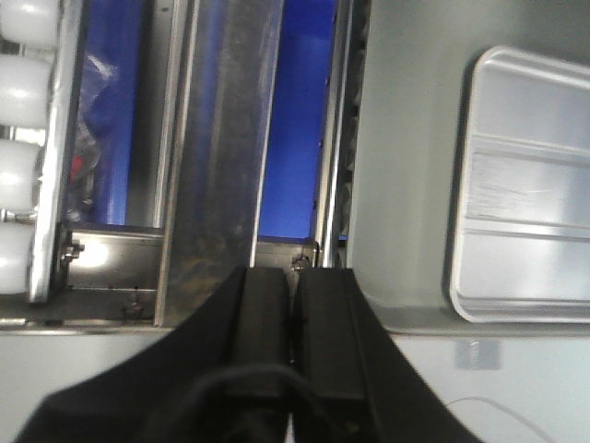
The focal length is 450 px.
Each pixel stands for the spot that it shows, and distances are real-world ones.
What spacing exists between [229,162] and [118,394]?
15.4 cm

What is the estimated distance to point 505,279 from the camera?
27.1 cm

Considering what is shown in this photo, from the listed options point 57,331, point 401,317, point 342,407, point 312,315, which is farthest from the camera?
point 401,317

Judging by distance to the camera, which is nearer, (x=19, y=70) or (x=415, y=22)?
(x=19, y=70)

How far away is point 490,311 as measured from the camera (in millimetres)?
270

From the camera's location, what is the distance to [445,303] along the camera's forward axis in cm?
26.9

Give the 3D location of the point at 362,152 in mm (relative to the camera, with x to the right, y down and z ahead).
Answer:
(44, -27, 256)

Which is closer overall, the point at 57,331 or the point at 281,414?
the point at 281,414

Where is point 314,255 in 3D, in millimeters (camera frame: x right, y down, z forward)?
(16, 29, 239)

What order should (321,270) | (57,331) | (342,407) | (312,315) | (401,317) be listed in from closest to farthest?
1. (342,407)
2. (312,315)
3. (321,270)
4. (57,331)
5. (401,317)

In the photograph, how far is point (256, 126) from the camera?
21.4cm

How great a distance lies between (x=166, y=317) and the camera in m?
0.209

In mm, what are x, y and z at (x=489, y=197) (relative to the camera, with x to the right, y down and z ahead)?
(120, -2, 271)

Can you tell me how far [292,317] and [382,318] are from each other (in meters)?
0.167

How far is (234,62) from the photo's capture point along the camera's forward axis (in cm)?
21.2

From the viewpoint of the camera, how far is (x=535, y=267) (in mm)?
279

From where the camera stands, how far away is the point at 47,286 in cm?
20.9

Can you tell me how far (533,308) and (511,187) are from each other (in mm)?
75

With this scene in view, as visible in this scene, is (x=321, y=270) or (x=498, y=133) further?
(x=498, y=133)

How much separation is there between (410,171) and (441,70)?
0.061m

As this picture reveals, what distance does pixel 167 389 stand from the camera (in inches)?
2.57

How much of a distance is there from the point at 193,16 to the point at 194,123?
48mm

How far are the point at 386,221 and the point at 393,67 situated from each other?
0.287 feet
